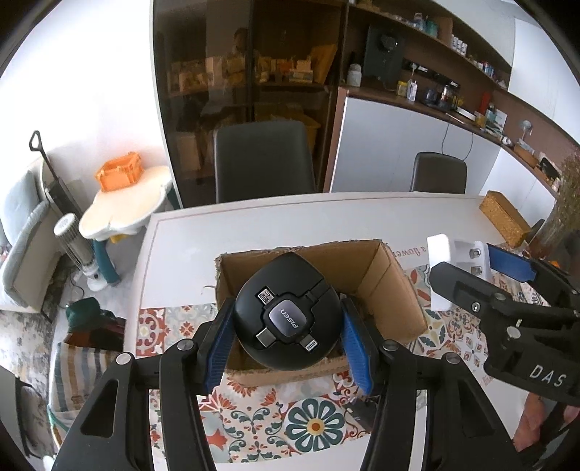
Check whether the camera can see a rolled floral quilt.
No
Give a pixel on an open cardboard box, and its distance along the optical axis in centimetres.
x=384, y=286, 31.5 centimeters
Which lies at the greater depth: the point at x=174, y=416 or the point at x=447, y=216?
The point at x=447, y=216
